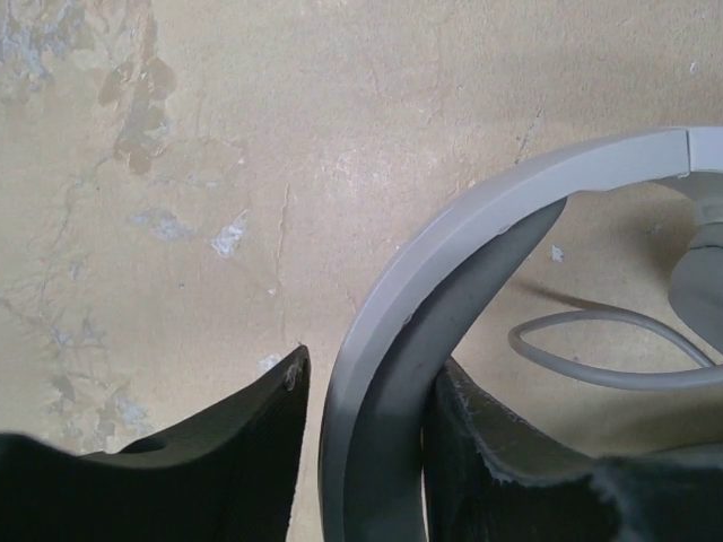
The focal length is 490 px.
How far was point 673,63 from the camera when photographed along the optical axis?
164mm

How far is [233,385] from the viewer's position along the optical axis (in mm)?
268

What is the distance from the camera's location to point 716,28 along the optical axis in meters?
0.157

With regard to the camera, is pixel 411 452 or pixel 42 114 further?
pixel 42 114

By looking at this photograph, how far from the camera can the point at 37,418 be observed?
33.4 centimetres

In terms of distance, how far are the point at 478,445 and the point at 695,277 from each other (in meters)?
0.089

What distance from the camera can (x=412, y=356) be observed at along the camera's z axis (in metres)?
0.109

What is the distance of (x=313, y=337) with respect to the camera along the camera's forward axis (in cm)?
24.3

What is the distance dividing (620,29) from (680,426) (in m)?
0.157

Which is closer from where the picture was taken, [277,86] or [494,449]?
[494,449]

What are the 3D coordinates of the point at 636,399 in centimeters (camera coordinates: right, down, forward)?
(11.5, 5.4, 19.3)

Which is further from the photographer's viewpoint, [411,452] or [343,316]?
[343,316]

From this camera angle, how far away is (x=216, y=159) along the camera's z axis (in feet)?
0.790

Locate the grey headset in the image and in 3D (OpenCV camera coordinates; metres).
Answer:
(399, 315), at (0.008, 0.010, 0.103)

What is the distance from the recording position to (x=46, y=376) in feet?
1.054

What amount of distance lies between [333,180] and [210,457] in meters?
0.167

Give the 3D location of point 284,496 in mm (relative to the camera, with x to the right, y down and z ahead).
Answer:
(-16, 48, 104)

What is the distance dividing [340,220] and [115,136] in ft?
0.429
